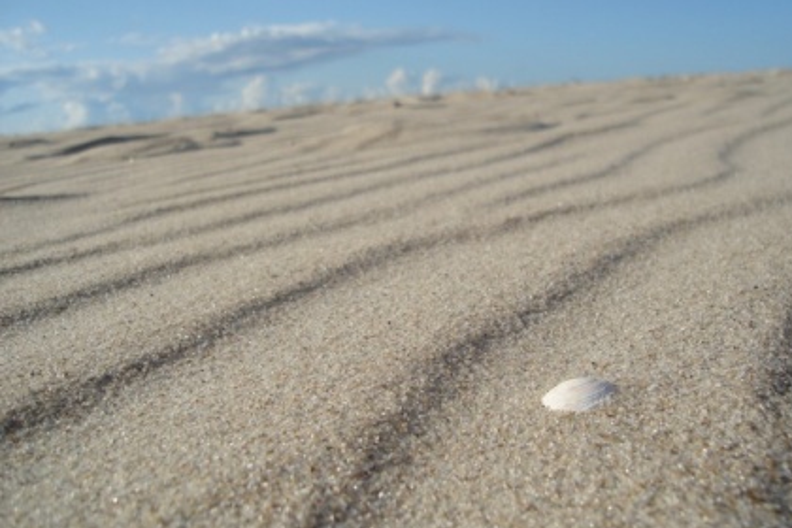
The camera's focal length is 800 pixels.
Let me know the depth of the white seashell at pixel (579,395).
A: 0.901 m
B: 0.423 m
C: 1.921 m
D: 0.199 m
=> D
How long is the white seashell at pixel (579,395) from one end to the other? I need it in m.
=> 0.019 m.
